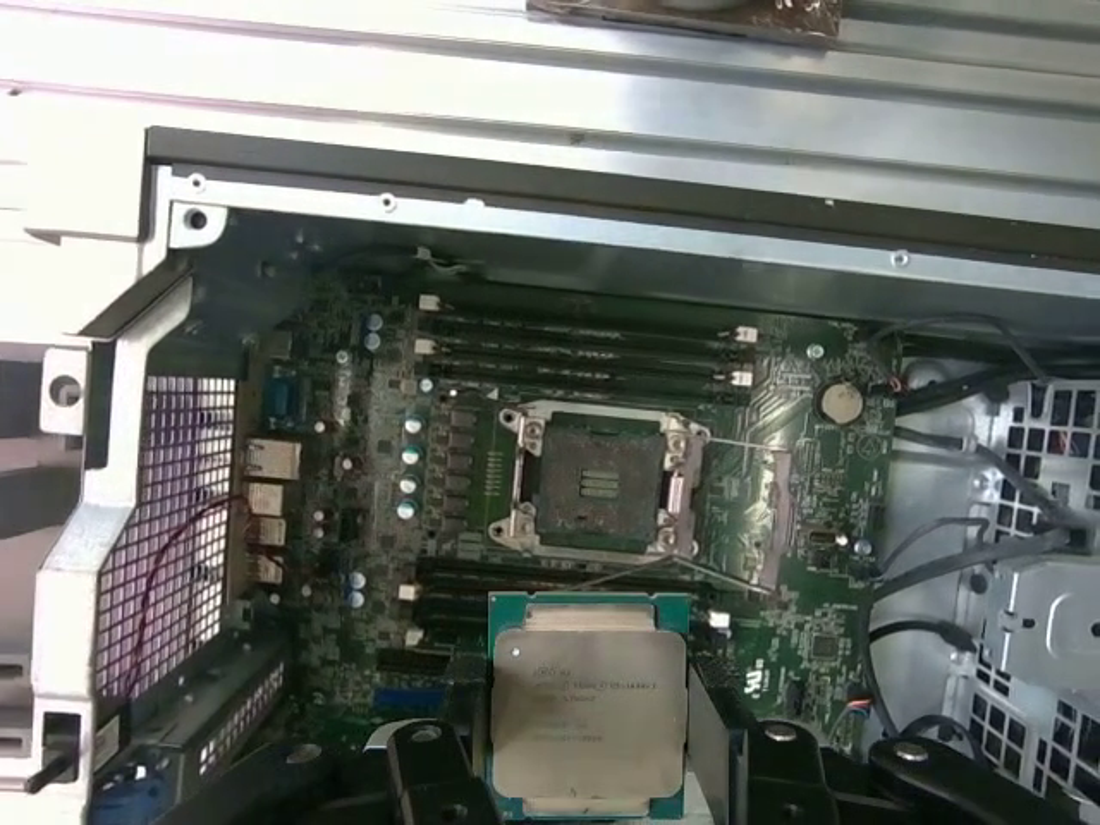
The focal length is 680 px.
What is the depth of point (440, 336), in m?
0.322
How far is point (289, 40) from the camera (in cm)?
34.1
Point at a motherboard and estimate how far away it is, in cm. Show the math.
Pixel: (499, 437)
Opposite edges: (279, 495), (880, 512)
Size in pixels = sqrt((880 - 279)^2 + (512 - 495)^2) = 601 px
True size ≈ 28.8 cm
Distance = focal length * true size / size in pixels = 680 * 28.8 / 601 = 32.6 cm
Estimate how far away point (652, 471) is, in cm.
33.3
